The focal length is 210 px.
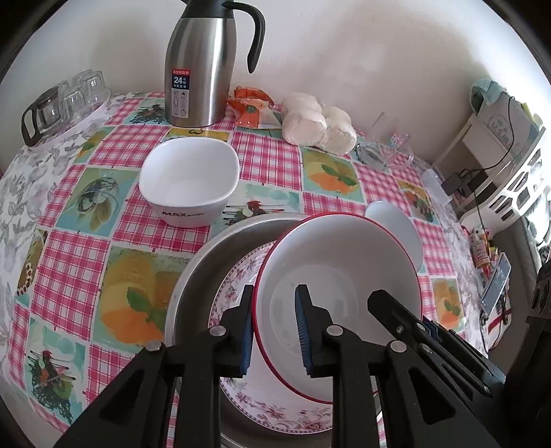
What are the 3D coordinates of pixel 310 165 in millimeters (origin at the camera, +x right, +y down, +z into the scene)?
(63, -125, 351)

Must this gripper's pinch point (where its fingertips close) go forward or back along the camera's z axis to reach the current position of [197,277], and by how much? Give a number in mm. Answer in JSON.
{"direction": "forward", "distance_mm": 23}

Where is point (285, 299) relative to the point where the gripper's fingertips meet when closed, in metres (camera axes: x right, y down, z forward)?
(0.008, 0.011, 0.020)

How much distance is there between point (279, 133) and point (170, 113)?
216 mm

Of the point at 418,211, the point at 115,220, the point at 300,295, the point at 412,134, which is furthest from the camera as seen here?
the point at 412,134

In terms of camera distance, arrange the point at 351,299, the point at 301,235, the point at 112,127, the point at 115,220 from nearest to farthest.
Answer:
the point at 301,235
the point at 351,299
the point at 115,220
the point at 112,127

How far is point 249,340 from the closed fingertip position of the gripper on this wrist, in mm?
49

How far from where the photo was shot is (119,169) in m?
0.25

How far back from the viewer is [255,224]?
0.19 meters

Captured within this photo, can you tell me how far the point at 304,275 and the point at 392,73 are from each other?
1.951ft

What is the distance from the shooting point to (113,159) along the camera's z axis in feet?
0.83

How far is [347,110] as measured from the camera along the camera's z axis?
19.51 inches

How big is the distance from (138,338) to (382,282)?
0.23m

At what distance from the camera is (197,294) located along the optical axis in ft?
0.49

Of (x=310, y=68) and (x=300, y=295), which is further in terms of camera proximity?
(x=310, y=68)

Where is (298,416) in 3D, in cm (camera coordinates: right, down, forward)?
(2.0, 15.0, 12.9)

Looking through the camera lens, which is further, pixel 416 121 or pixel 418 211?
pixel 416 121

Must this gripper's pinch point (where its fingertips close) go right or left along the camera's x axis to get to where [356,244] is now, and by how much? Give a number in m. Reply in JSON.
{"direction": "right", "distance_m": 0.059}

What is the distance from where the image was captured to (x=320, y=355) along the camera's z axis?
0.07 metres

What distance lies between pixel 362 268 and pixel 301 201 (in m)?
0.17

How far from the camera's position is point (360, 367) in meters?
0.06

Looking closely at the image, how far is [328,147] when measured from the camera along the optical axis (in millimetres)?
377

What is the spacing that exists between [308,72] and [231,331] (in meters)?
0.57

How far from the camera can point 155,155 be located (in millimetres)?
206

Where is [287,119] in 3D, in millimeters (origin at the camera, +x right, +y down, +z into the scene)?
(22, -207, 332)

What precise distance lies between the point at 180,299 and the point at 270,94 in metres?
0.53

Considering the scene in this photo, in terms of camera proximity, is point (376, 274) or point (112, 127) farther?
point (112, 127)
